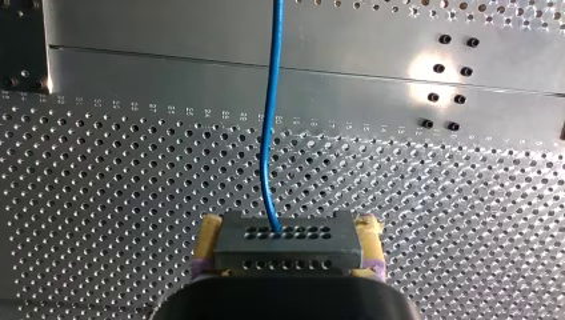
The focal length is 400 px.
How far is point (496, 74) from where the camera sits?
0.437 metres

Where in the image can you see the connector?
[287, 243]

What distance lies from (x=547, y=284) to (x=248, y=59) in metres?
0.471

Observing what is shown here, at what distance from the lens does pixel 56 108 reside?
443mm

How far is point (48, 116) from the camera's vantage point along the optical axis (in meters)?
0.445

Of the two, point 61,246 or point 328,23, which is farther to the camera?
point 61,246

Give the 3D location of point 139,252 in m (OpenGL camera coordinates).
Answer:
(-0.179, -0.101, -0.498)

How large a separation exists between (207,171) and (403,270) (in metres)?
0.274

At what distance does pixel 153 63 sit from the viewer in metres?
0.429

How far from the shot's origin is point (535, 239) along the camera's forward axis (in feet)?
1.637

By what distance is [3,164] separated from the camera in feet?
1.510

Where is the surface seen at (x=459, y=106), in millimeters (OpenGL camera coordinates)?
(194, 72, -447)

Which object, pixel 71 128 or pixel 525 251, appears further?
pixel 525 251

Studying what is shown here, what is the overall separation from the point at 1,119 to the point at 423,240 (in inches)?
20.02

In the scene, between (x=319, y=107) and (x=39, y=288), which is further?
(x=39, y=288)

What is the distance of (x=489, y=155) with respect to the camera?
46.6 centimetres

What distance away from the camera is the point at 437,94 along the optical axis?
1.453ft

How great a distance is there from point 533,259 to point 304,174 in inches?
12.30
